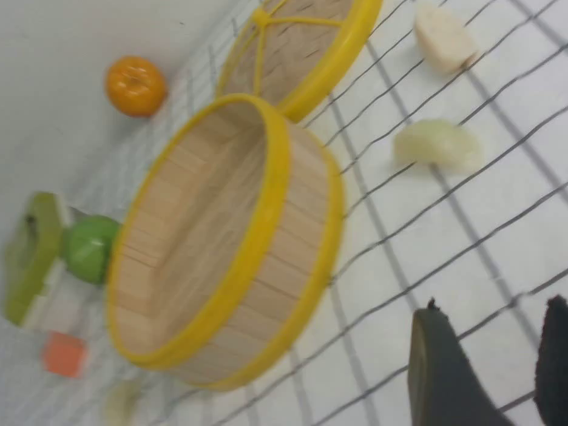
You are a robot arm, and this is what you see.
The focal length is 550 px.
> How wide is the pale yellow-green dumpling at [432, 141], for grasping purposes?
2.5 cm
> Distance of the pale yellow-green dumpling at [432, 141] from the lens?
31.6 cm
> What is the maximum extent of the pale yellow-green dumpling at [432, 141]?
5.0 cm
